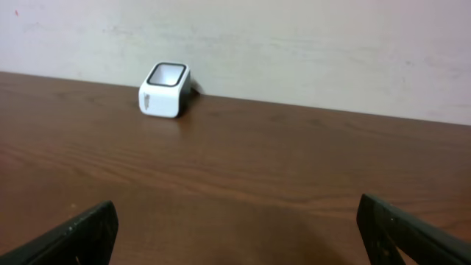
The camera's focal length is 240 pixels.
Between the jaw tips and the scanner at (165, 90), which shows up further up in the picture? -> the scanner at (165, 90)
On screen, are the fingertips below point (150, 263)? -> no
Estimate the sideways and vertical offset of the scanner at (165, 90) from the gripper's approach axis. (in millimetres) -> 138 millimetres to the left, 50 millimetres down
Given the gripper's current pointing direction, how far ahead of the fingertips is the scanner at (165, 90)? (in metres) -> 0.391 metres
